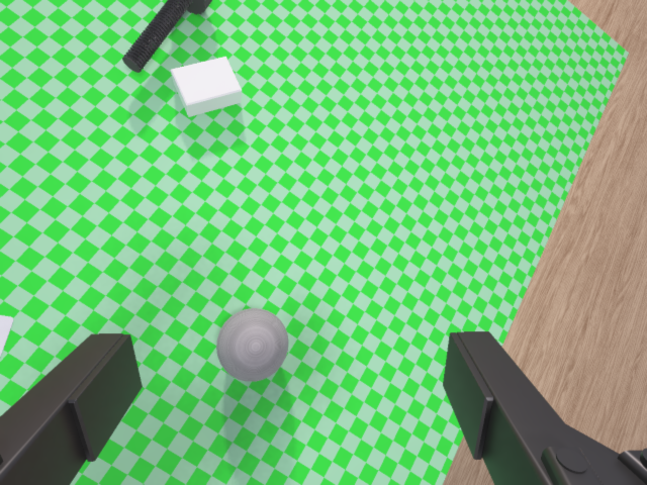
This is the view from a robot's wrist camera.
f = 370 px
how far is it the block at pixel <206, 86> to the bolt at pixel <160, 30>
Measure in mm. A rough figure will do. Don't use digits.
seventy-three millimetres

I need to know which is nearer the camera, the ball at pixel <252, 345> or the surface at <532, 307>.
the ball at pixel <252, 345>

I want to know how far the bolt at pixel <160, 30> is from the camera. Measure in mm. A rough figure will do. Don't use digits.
three hundred eighty-six millimetres

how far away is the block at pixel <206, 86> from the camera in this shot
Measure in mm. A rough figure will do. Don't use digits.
three hundred ninety-three millimetres

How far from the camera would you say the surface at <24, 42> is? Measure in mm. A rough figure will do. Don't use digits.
three hundred eighty millimetres

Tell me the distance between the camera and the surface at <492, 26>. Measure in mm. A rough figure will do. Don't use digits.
five hundred fifty-three millimetres

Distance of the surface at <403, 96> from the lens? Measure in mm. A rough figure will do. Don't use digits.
four hundred eighty-seven millimetres

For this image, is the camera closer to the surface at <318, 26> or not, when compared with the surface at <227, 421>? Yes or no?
no

